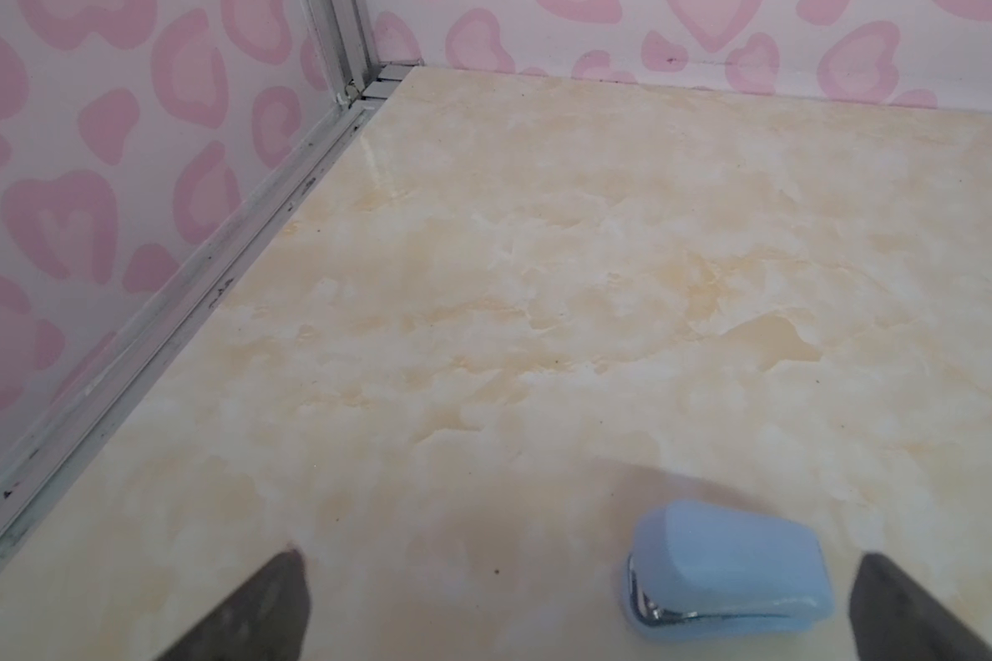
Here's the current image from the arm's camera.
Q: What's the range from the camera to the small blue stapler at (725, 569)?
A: Around 15.6 centimeters
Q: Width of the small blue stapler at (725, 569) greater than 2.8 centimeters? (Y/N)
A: Y
